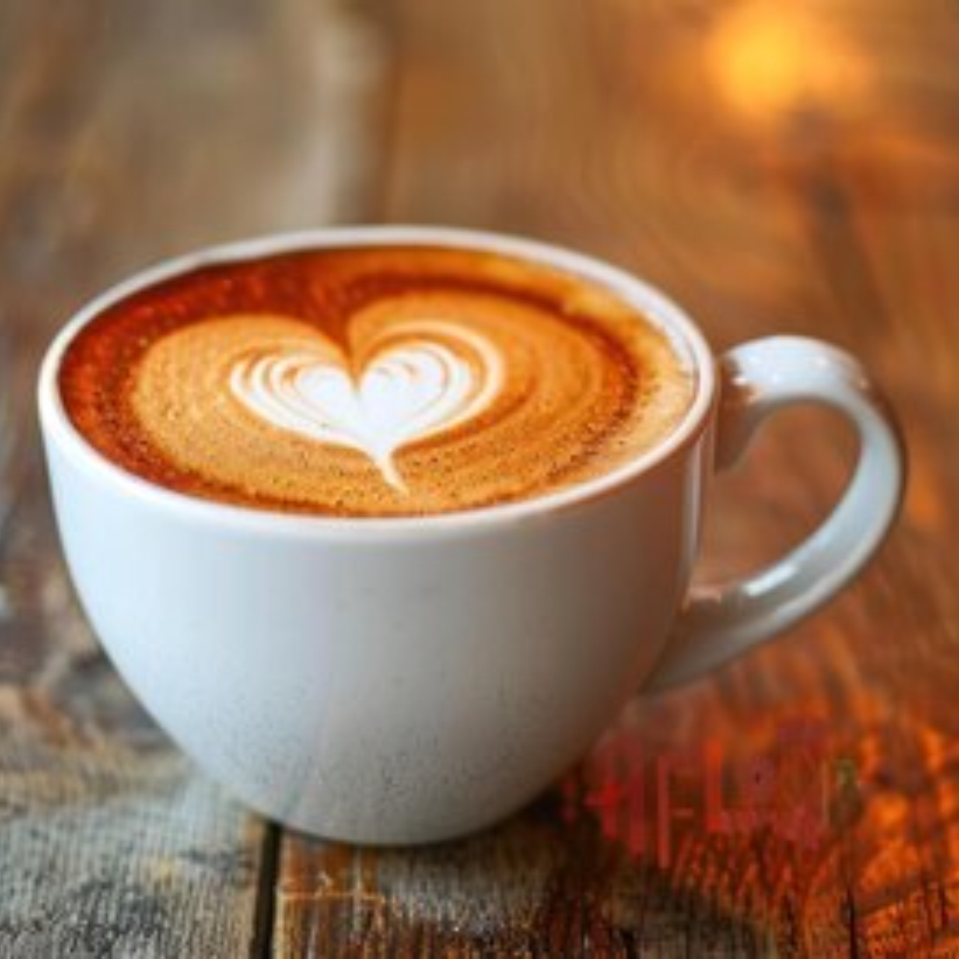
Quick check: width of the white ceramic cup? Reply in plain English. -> Just about 107 millimeters.
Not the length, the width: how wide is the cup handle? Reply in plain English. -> Best guess: 26 millimeters.
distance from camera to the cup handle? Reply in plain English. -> Depth: 484 millimeters.
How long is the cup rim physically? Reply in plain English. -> Somewhere around 97 millimeters.
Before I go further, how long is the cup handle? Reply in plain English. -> I make the cup handle about 51 millimeters.
